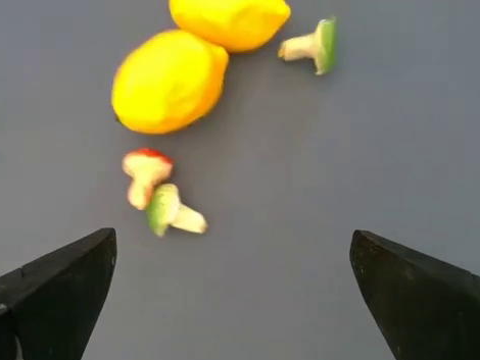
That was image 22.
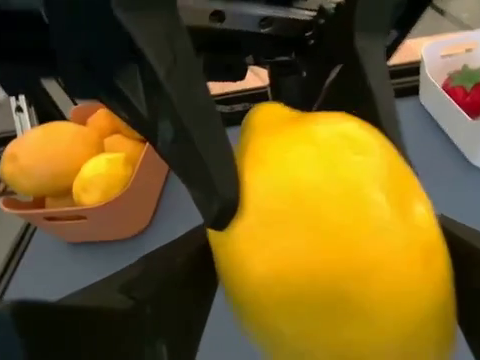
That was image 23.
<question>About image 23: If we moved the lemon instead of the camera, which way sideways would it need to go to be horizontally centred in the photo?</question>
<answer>right</answer>
